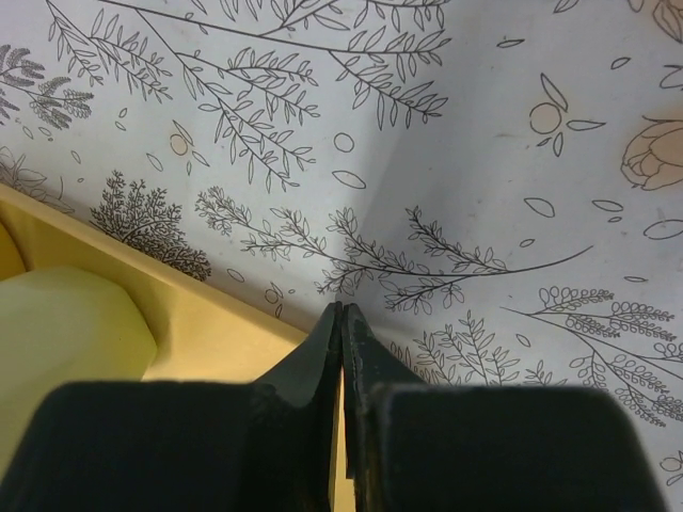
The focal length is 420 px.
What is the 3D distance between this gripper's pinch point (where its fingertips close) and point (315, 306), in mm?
13

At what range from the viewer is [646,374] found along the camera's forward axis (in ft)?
0.407

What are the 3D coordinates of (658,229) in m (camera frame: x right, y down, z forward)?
(0.081, -0.008, 0.107)

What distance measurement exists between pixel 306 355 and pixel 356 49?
8.2 centimetres

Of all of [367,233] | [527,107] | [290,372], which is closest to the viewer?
[290,372]

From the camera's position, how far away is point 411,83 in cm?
11.3

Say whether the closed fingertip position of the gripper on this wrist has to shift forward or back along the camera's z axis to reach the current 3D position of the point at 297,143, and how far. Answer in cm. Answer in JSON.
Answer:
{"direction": "back", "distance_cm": 1.8}

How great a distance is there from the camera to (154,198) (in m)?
0.161

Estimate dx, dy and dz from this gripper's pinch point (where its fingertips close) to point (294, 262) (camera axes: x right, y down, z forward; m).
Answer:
(-0.018, -0.018, 0.002)

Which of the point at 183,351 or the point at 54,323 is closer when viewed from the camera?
the point at 54,323

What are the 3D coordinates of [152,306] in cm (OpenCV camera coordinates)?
(-8.5, 2.0, 18.2)

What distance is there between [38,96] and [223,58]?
0.087 metres

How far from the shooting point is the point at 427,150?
4.67 inches

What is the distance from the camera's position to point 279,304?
16.2cm

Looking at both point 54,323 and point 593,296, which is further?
point 54,323

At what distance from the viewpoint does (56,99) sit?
157 mm

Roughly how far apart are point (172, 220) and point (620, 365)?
16.3 centimetres

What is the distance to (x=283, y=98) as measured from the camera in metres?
0.126

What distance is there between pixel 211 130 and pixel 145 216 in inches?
2.00

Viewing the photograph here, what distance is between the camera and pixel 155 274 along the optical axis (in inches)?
6.56

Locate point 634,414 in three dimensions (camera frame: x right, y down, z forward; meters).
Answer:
(0.092, 0.049, 0.131)

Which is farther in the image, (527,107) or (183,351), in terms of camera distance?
(183,351)

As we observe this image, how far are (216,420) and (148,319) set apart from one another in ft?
0.574

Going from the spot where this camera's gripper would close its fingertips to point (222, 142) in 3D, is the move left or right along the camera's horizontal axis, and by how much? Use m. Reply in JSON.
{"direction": "left", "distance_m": 0.041}

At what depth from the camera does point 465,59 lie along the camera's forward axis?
0.106 m

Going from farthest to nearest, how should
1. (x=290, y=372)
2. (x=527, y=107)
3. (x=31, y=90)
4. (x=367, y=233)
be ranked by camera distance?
(x=31, y=90)
(x=367, y=233)
(x=527, y=107)
(x=290, y=372)

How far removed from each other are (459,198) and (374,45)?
0.048 m
